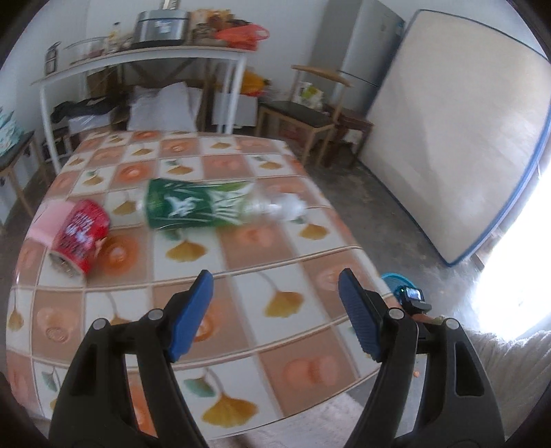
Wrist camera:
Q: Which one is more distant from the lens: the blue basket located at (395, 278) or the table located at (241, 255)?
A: the blue basket
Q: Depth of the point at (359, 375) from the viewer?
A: 179 mm
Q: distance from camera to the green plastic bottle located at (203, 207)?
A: 249 mm
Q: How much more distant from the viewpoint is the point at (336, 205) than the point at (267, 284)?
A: 1033 mm
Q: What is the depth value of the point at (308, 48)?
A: 1763 mm
